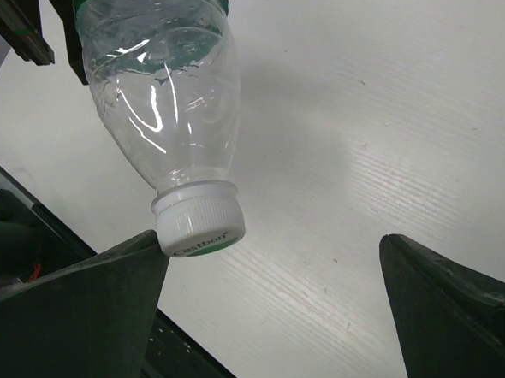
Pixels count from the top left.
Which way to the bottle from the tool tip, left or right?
left
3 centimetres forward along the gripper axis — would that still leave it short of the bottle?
yes
